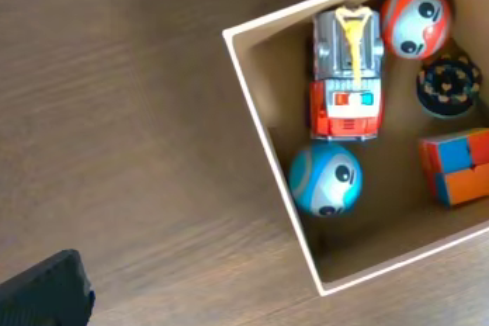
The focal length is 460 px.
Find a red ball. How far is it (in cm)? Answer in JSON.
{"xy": [418, 20], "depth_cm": 34.8}
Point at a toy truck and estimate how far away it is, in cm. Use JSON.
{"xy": [347, 73], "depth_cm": 33.3}
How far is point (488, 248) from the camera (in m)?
0.416
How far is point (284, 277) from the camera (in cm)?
40.3
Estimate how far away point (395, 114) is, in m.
0.407
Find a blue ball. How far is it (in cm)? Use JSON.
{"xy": [323, 180], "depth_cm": 34.2}
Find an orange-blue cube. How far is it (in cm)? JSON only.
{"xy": [464, 166], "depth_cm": 36.1}
